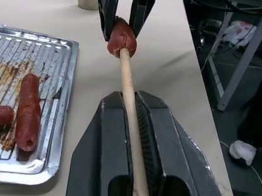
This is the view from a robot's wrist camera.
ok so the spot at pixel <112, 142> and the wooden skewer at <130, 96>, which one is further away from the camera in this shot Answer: The wooden skewer at <130, 96>.
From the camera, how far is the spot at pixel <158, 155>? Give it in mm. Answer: 65 millimeters.
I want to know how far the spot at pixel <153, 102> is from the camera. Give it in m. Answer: 0.082 meters.
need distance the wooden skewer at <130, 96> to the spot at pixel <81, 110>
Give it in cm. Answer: 13.6 centimeters.
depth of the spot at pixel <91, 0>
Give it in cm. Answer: 47.5 centimeters.
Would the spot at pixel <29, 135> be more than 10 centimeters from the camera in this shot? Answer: Yes.
